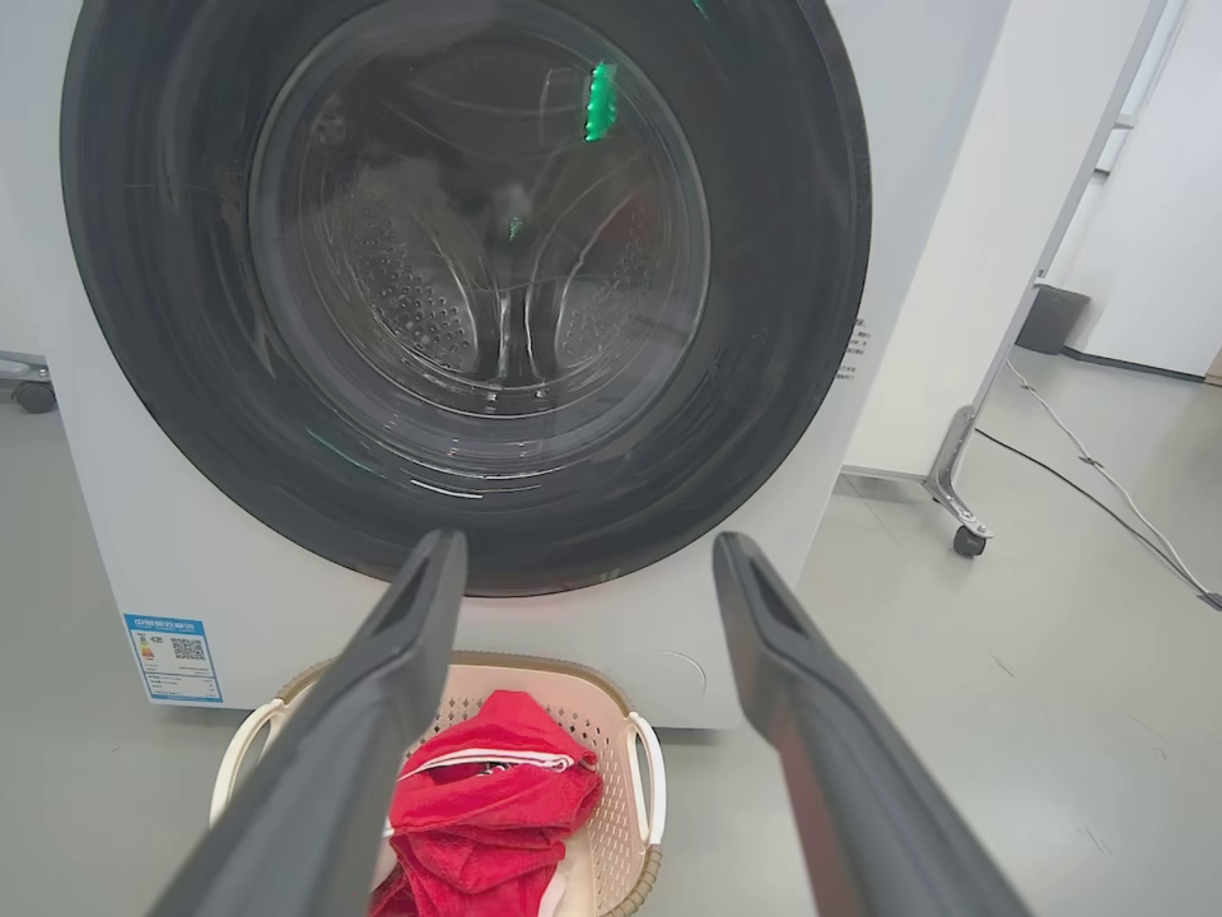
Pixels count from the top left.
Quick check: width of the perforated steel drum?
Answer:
In reality, the perforated steel drum is 30 centimeters wide.
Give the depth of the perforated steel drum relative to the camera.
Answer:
Relative to the camera, the perforated steel drum sits at a depth of 45 centimeters.
